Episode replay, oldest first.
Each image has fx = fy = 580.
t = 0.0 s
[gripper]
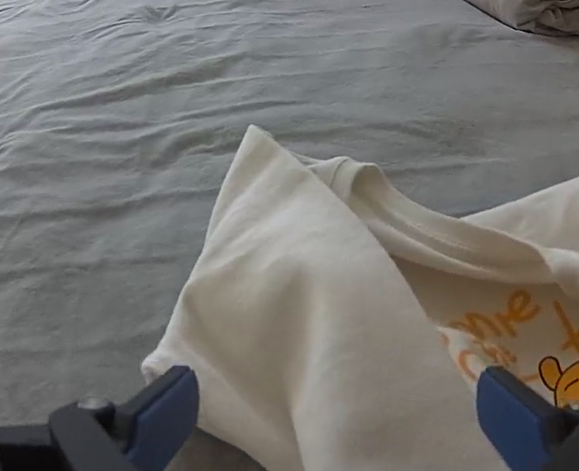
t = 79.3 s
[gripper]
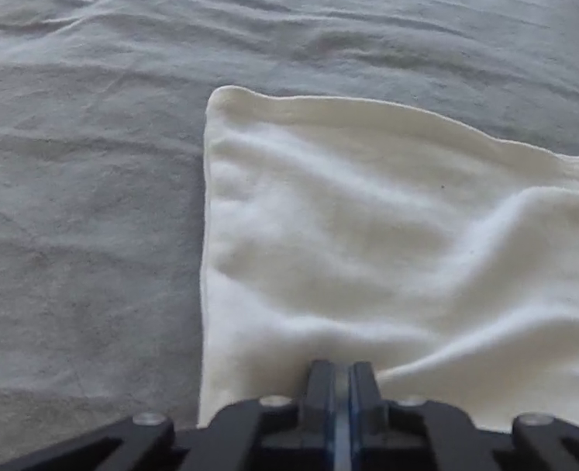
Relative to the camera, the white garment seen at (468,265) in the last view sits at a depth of 203 millimetres.
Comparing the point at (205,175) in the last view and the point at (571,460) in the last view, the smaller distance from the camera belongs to the point at (571,460) in the last view.
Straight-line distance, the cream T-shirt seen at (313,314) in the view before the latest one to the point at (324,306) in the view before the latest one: 5 millimetres.
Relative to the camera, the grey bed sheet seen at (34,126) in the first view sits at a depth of 453 millimetres.
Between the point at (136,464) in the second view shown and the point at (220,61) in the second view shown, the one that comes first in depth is the point at (136,464) in the second view shown.
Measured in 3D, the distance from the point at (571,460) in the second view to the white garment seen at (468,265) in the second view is 133 millimetres.
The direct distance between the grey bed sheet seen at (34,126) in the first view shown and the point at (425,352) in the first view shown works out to 401 millimetres.
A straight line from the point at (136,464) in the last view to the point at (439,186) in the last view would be 186 millimetres long.
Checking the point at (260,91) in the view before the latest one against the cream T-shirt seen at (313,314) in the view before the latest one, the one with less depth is the cream T-shirt seen at (313,314) in the view before the latest one.
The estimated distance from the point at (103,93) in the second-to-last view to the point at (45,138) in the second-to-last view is 92 millimetres.
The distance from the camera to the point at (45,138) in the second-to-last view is 430 millimetres.
